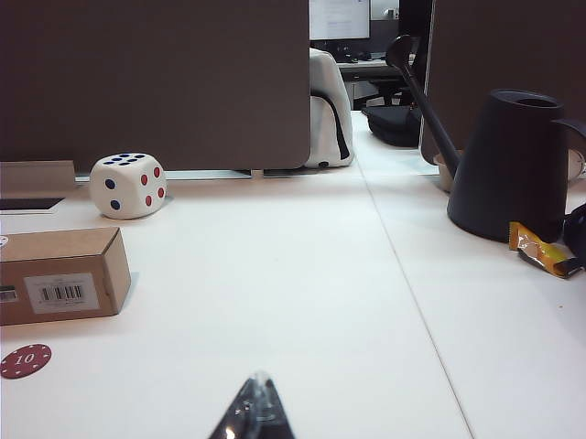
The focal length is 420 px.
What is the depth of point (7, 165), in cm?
73.5
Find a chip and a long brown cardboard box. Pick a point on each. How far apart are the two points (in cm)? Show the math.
Chip: at (25, 361), depth ~ 34.9 cm
Long brown cardboard box: at (60, 271), depth ~ 38.3 cm
Difference in the image plane ~ 7.3 cm
Depth difference = 38.3 - 34.9 = 3.4 cm
Straight-line distance = sqrt(difference in the image plane**2 + depth difference**2) = sqrt(7.3**2 + 3.4**2) = 8.1 cm
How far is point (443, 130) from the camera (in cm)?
64.9
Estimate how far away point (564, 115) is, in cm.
49.2
